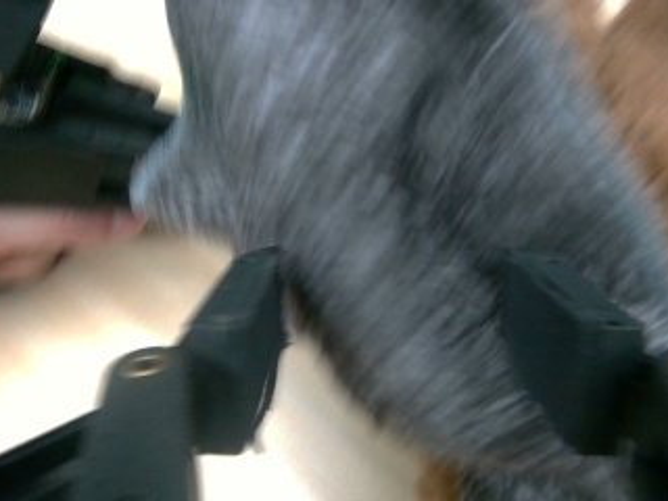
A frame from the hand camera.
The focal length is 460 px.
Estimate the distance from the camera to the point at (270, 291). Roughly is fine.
roughly 3 inches
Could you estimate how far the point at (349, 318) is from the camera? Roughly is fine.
roughly 5 inches
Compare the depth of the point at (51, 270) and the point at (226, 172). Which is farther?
the point at (51, 270)
